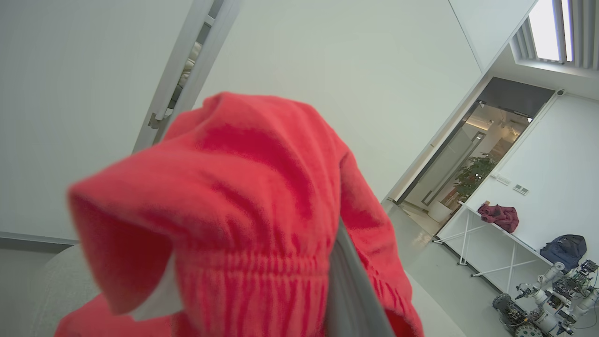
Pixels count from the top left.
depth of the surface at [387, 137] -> About 97.4 centimetres.
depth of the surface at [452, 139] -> About 399.5 centimetres.
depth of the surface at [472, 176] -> About 382.3 centimetres.
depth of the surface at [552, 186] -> About 258.8 centimetres.
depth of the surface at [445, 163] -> About 419.8 centimetres.
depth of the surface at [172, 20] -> About 48.1 centimetres.
